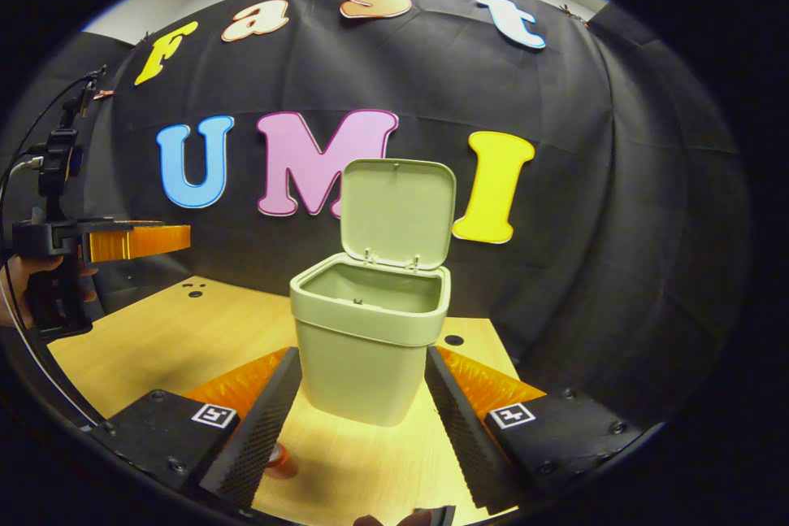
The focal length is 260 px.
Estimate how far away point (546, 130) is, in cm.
46.3
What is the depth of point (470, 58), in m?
0.440
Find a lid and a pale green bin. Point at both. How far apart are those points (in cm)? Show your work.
Lid: at (397, 191), depth ≈ 43.0 cm
Pale green bin: at (372, 295), depth ≈ 50.8 cm
Difference across the image ≈ 22.2 cm
Depth difference = 50.8 - 43.0 = 7.8 cm
Straight-line distance = √(difference across the image² + depth difference²) = √(22.2² + 7.8²) = 23.5 cm
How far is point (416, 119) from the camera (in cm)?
52.3
